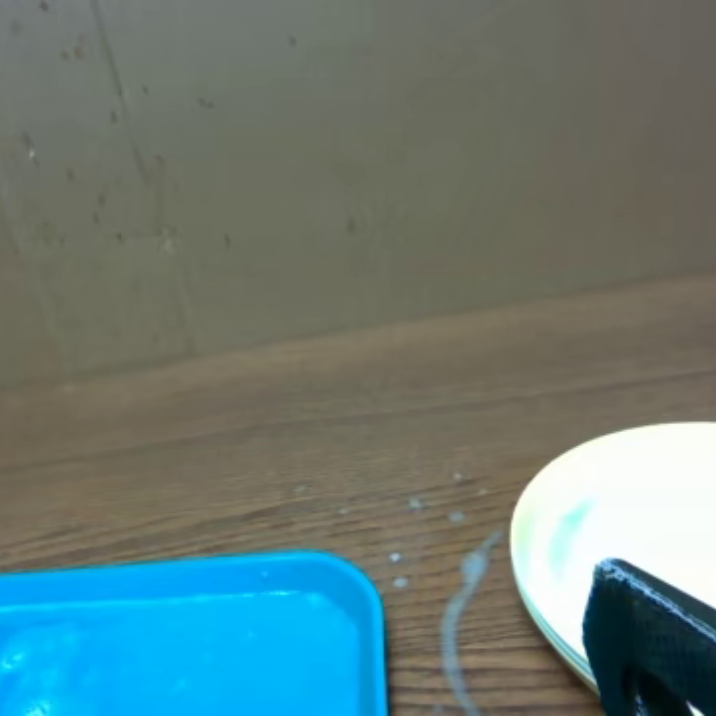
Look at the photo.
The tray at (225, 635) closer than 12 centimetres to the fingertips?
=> No.
